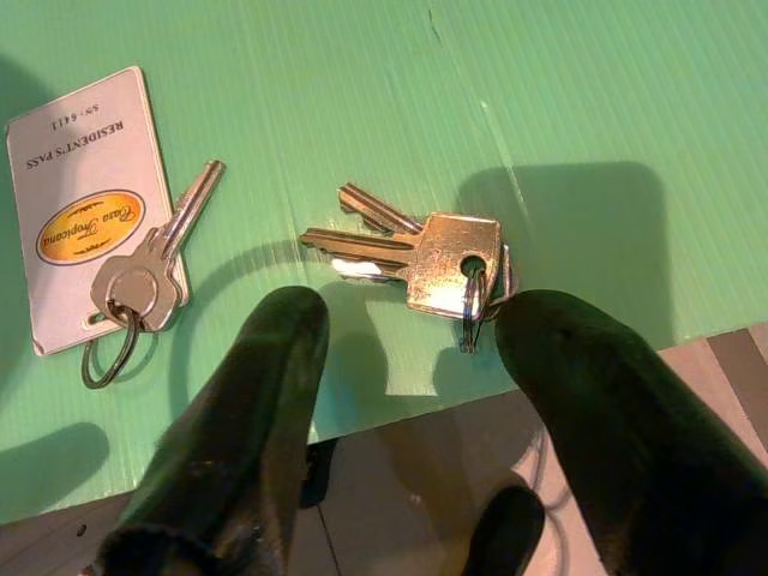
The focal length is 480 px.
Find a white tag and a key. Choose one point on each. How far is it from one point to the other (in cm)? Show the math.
White tag: pixel (87, 167), depth ≈ 15.1 cm
Key: pixel (137, 281), depth ≈ 13.8 cm
Offset across the image ≈ 4.3 cm
Depth offset = 15.1 - 13.8 = 1.3 cm
Straight-line distance = √(offset across the image² + depth offset²) = √(4.3² + 1.3²) = 4.5 cm
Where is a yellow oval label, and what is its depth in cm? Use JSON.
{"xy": [97, 222], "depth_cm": 14.6}
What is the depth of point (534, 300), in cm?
10.4
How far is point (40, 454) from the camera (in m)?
0.14
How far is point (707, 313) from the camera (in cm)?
11.3
